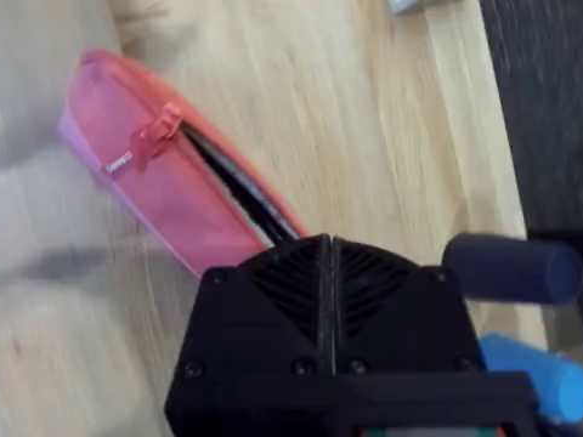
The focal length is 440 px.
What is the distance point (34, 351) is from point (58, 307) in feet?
0.110

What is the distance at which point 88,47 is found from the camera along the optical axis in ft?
1.163

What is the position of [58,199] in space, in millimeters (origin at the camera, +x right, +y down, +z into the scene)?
(-172, -14, 344)

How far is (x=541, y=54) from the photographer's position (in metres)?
1.811

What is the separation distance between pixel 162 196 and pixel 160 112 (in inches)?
2.24

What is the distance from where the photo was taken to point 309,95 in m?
0.423

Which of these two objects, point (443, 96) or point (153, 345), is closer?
point (153, 345)

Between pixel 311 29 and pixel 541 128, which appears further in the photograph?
pixel 541 128

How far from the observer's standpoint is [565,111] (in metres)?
1.870

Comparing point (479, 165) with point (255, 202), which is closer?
point (255, 202)

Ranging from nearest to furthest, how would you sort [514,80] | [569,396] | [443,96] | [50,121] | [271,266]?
[271,266] < [50,121] < [569,396] < [443,96] < [514,80]

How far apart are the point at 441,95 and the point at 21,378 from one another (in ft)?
1.524

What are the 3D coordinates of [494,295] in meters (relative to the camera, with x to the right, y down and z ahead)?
(0.203, 0.077, 0.431)

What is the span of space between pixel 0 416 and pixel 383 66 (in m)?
0.441

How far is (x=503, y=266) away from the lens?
411 mm

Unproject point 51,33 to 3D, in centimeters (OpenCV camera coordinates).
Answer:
(-18.0, -14.0, 34.6)

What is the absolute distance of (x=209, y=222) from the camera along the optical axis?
306 millimetres

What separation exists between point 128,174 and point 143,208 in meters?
0.028

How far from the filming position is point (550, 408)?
0.410 m

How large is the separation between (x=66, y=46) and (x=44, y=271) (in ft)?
0.558

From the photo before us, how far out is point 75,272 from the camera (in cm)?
34.7

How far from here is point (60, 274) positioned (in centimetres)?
34.3

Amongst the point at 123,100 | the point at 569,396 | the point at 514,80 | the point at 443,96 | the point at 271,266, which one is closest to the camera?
the point at 271,266
